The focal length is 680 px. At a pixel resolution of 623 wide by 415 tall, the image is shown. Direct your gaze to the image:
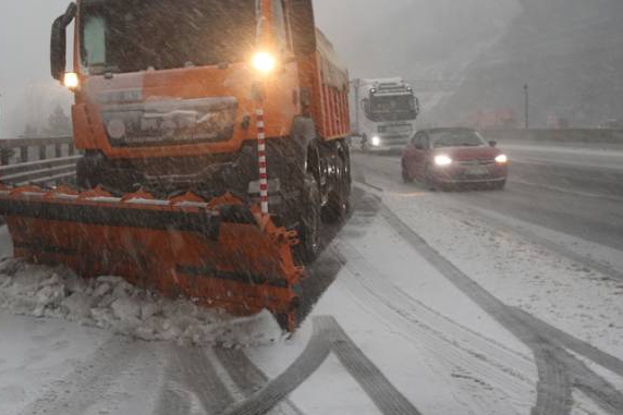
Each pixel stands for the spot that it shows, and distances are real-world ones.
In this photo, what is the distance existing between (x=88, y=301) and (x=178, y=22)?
2892 mm

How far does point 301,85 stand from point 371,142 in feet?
98.4

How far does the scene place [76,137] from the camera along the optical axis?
670cm

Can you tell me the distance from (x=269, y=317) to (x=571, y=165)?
2151 centimetres

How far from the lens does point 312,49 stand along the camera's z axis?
7036mm

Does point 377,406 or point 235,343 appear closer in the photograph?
point 377,406

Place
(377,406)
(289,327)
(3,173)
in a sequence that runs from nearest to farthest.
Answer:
(377,406)
(289,327)
(3,173)

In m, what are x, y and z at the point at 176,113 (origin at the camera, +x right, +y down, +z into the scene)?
(-1.24, -0.86, 6.17)

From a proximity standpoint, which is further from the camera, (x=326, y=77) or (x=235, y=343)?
(x=326, y=77)

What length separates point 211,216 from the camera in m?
4.60

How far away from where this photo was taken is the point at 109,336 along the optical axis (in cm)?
514

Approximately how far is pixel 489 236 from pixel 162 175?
530 centimetres

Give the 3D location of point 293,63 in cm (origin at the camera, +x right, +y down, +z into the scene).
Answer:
(-19, -152, 716)

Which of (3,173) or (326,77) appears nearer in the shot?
(326,77)

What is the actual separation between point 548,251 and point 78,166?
572cm

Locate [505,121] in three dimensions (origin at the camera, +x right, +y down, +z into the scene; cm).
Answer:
(2031, -931, 7611)

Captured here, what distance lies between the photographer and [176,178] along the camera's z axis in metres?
6.31

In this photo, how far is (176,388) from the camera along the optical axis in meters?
4.18

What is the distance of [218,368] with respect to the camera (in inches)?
180

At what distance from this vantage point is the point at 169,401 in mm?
3966

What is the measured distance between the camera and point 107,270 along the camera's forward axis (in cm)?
583

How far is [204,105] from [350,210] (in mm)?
7086

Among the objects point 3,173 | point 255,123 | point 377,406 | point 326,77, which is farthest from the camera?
point 3,173
